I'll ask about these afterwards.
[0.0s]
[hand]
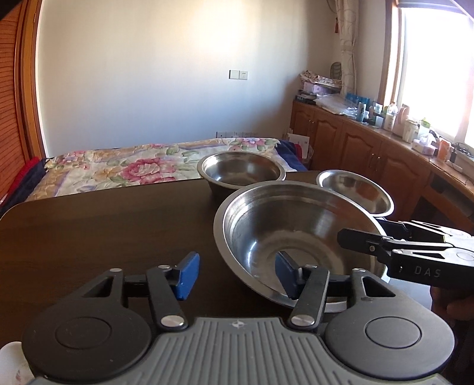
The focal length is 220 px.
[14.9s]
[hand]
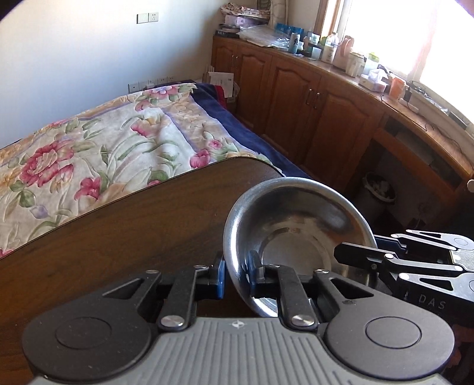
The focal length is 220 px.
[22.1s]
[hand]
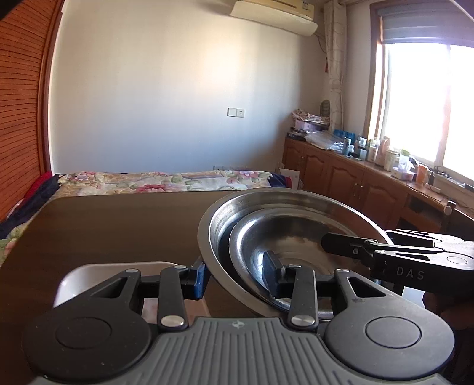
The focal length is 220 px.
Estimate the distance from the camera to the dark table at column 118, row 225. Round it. 32 cm
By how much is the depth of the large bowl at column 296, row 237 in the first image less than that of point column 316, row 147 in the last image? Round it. 152 cm
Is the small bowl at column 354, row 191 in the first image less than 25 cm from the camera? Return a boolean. false
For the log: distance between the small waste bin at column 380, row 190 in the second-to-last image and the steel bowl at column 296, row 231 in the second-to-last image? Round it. 123 cm
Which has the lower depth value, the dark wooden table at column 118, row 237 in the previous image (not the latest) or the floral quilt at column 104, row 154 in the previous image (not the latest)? the dark wooden table
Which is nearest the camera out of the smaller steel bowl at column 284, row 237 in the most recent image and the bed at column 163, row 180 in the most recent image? the smaller steel bowl
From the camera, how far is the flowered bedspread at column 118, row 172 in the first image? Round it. 90 cm
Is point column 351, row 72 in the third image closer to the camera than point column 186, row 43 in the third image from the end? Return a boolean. false
